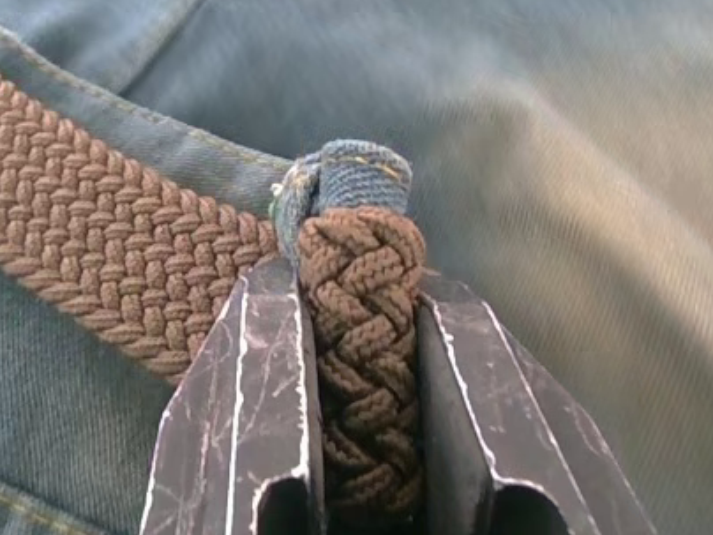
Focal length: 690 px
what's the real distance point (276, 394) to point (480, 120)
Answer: 6.8 centimetres
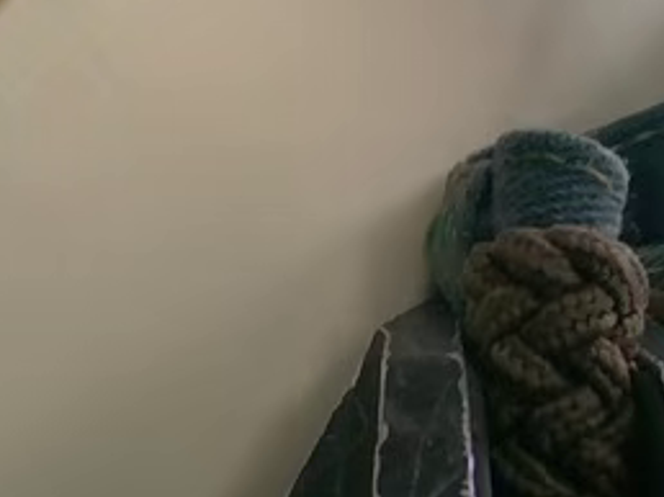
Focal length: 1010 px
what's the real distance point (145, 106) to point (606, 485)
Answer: 5.4 centimetres
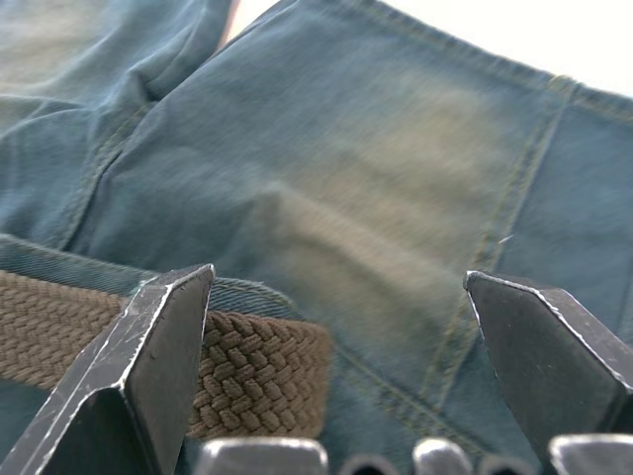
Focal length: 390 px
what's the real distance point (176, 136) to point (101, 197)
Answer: 4.7 centimetres
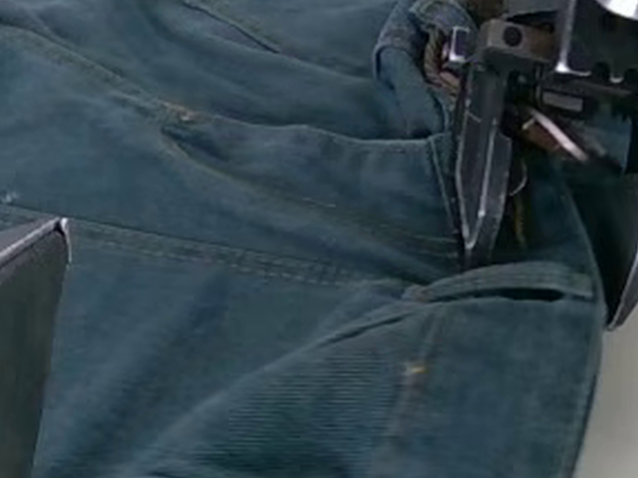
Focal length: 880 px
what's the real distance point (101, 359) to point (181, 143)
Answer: 11.0 centimetres
